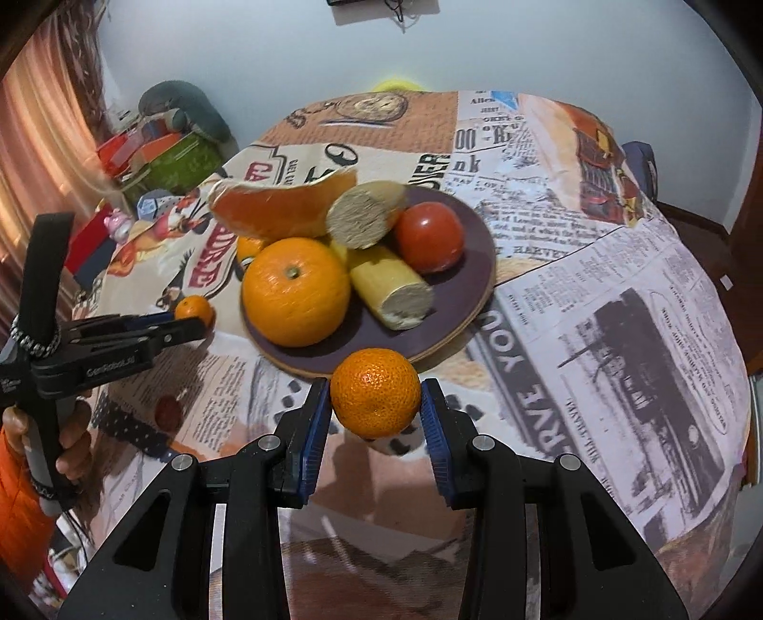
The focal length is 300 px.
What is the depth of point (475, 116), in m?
0.376
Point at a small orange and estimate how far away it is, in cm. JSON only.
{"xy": [375, 386], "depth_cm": 10.4}
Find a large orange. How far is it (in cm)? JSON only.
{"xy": [295, 289], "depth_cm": 15.3}
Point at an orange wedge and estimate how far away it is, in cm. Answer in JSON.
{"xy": [268, 214], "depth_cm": 16.0}
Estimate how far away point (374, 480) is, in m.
0.131
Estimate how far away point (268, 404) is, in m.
0.169
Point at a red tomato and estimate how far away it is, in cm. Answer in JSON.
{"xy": [427, 231], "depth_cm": 17.6}
